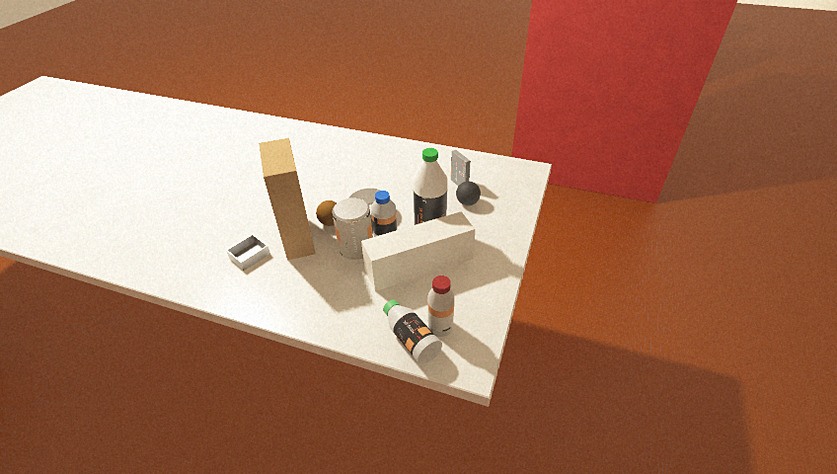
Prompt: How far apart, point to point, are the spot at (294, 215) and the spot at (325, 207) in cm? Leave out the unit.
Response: 11.7

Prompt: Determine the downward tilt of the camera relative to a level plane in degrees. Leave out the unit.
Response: 43

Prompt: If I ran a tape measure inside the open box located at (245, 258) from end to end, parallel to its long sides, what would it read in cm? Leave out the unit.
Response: 6.1

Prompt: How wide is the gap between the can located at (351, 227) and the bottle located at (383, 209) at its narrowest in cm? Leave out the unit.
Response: 1.1

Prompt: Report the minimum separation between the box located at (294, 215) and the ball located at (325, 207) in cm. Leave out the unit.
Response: 2.0

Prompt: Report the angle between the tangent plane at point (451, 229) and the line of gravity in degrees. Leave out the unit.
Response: 90

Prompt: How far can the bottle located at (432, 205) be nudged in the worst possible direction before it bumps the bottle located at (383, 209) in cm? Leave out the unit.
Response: 3.7

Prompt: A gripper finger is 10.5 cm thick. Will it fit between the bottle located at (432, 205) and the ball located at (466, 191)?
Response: No.

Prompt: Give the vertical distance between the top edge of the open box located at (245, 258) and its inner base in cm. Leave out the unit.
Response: 2.2

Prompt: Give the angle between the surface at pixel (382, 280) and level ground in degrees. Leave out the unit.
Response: 90

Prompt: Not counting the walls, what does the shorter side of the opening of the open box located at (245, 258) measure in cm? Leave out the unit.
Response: 5.1

